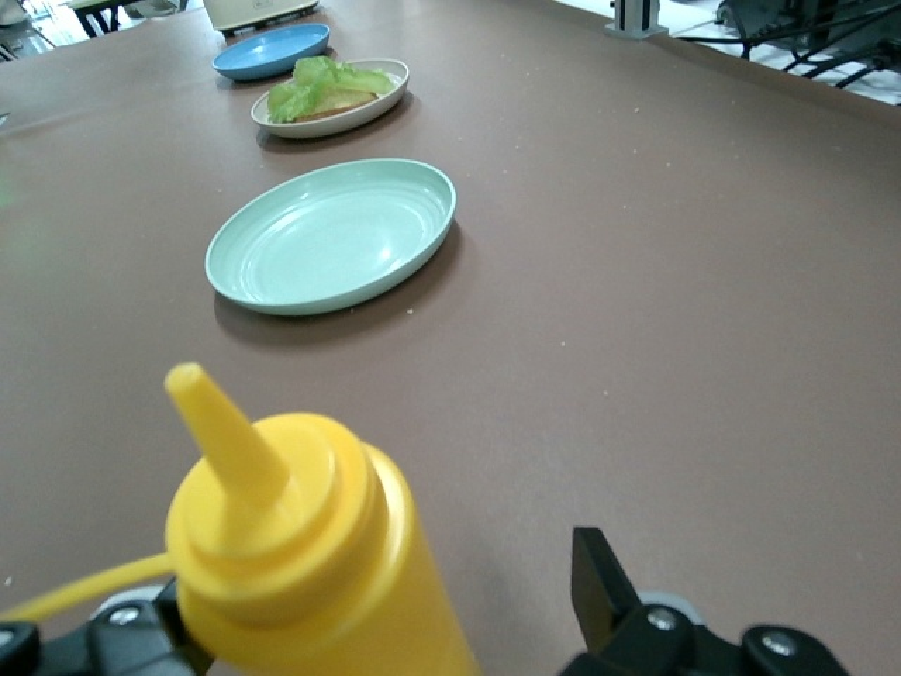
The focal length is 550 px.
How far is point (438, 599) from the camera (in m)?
0.121
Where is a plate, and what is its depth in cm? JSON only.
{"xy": [335, 235], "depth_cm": 44.3}
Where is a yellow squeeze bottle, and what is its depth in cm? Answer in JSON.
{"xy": [307, 576], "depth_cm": 8.5}
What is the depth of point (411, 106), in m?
0.641
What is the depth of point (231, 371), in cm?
35.5
